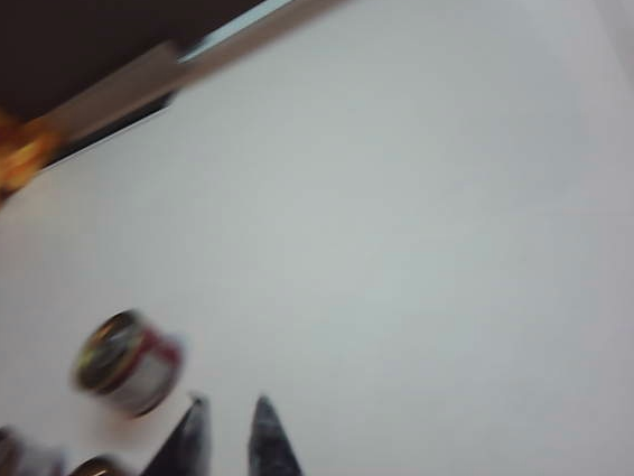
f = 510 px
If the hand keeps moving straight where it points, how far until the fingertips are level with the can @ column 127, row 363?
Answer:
14 cm.
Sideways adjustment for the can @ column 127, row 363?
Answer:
Close to 8 cm to the left.
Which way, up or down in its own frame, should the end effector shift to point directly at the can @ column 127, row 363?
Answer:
You'd move down.
